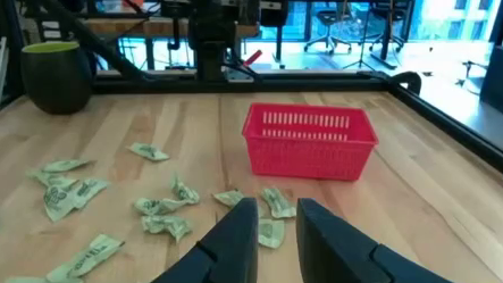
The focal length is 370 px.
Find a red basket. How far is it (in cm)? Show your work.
Location: (311, 141)
Edge pixels: (244, 137), (375, 145)
Size in pixels = sqrt((375 - 244)^2 + (145 - 137)^2) = 131 px
Physical size ≈ 14.3 cm
Distance = focal length * physical size / size in pixels = 370 * 14.3 / 131 = 40.4 cm
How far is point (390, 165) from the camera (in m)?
0.475
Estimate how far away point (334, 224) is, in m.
0.086
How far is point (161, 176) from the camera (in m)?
0.439
